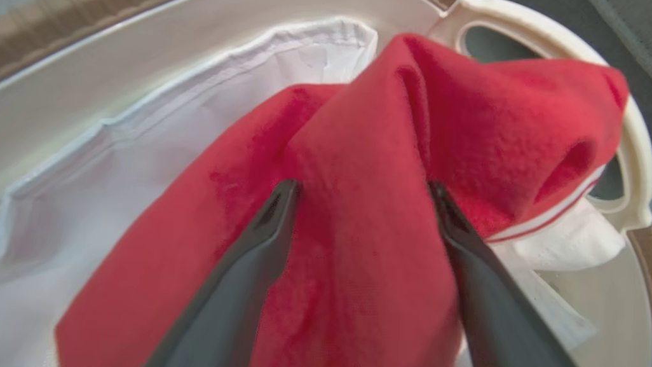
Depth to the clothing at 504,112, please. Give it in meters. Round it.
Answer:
0.07 meters or so.
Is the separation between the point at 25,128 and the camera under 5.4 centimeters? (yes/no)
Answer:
no
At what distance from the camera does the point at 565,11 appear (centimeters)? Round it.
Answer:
21 centimeters, roughly.
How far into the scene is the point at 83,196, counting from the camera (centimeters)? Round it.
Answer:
Roughly 13 centimeters from the viewpoint.
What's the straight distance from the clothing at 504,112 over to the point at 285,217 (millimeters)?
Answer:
approx 65 millimeters
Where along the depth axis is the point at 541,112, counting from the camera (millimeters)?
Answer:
Maybe 71 millimeters.
